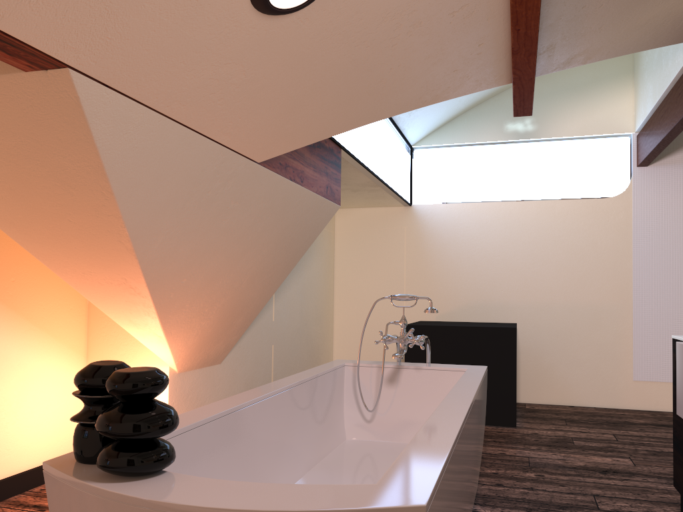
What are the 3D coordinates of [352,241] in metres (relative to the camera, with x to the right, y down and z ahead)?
(0.11, -0.40, 6.11)

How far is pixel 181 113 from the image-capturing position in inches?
73.0

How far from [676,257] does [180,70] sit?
4975 mm

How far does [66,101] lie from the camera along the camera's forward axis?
1.54 meters

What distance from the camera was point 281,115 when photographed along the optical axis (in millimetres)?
2189

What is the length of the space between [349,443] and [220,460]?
1200 mm

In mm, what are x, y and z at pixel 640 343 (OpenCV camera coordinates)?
(2688, 570, 5311)

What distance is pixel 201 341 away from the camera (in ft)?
10.8

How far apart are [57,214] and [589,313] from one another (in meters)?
4.74

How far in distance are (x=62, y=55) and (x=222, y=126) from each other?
70 cm

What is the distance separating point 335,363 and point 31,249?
4.90 ft

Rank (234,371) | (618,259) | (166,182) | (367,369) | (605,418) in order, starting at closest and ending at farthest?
(166,182)
(367,369)
(234,371)
(605,418)
(618,259)

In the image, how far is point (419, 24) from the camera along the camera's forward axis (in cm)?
205

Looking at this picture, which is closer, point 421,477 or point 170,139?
point 421,477

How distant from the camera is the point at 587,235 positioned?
5.47 meters

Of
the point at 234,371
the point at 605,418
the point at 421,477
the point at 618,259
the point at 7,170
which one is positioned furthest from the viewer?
the point at 618,259

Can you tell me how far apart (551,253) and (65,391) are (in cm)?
427

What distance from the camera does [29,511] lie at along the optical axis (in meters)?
2.73

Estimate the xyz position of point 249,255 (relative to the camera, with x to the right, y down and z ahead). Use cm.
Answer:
(-47, -13, 302)

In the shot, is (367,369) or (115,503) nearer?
(115,503)

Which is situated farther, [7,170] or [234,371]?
[234,371]

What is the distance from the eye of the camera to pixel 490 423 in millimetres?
4609

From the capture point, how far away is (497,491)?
3077mm
